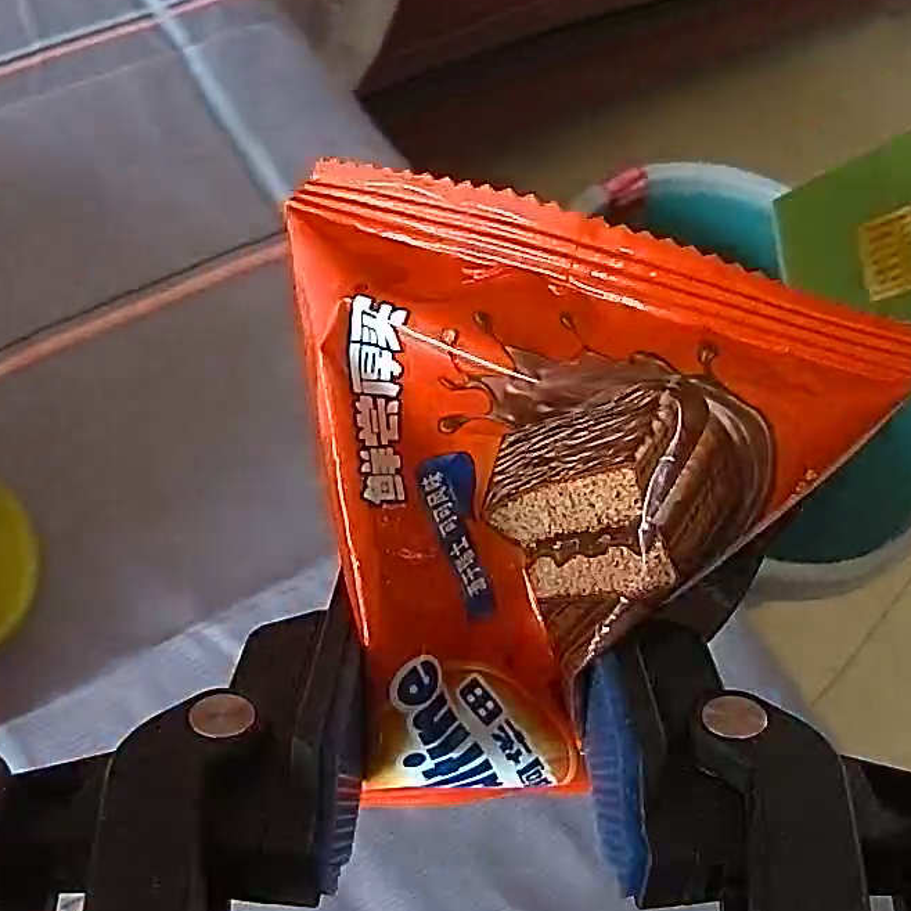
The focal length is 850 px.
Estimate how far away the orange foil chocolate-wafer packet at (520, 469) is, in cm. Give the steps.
True size ≈ 5.8 cm
Endpoints: (328, 487), (864, 439)
Size in pixels = sqrt((864 - 328)^2 + (487 - 439)^2) = 538 px
Distance = focal length * true size / size in pixels = 850 * 5.8 / 538 = 9.2 cm
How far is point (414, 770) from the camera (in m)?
0.094
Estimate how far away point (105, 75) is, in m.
0.323
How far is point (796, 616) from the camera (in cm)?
76.7
